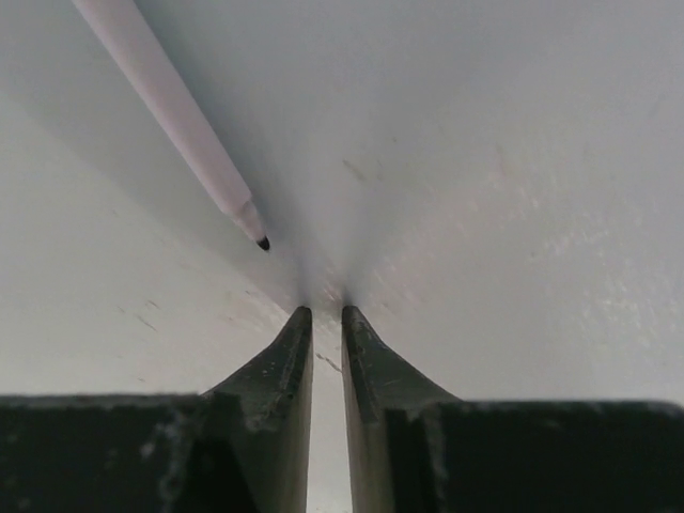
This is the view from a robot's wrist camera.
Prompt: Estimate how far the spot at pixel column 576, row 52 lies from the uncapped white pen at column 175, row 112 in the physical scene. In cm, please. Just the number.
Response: 8.7

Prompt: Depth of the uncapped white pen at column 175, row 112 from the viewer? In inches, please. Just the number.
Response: 3.9

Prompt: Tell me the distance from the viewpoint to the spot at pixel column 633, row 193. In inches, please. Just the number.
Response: 4.8

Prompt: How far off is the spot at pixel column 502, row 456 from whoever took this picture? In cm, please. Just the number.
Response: 3.2

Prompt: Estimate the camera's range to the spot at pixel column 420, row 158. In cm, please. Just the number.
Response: 11.4

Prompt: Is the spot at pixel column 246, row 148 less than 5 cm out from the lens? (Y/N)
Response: N

